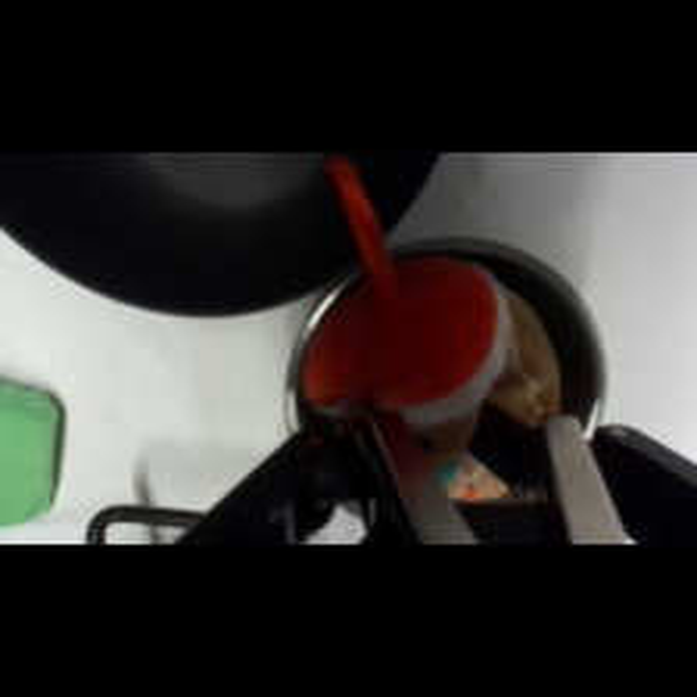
The estimated depth of the spot at 17,331 from the camera is 19 centimetres.
The estimated depth of the spot at 178,412 from the camera is 20 centimetres.
Straight-line distance, the spot at 480,188 to the spot at 88,434: 24 centimetres.
For the spot at 88,434 versus the spot at 480,213, the deeper object is the spot at 88,434.
The distance between the camera and the spot at 57,312 comes out to 19 centimetres.
